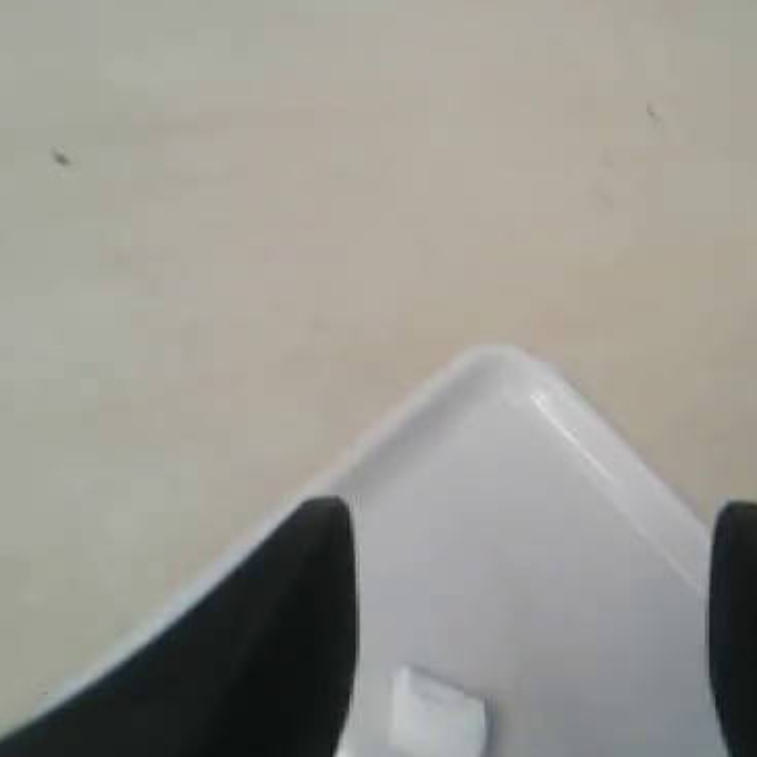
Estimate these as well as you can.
am I lined up on the tray at (487, 394) to within 0.05 metres
(yes/no)
no
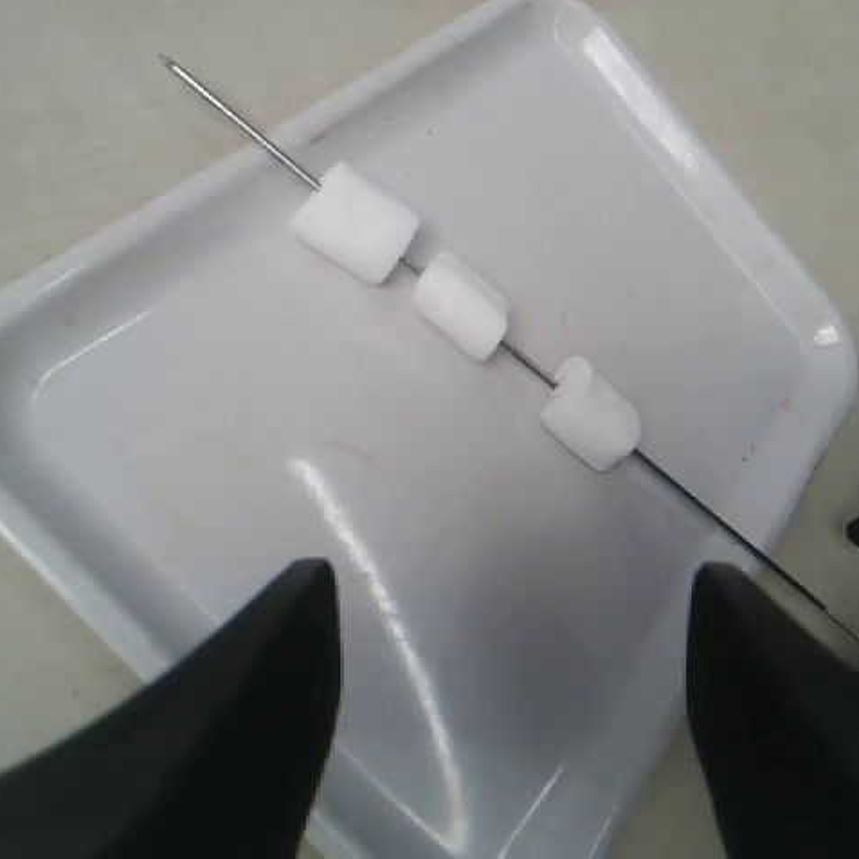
am I lined up on the metal skewer at (233, 116) to within 0.04 metres
(yes/no)
no
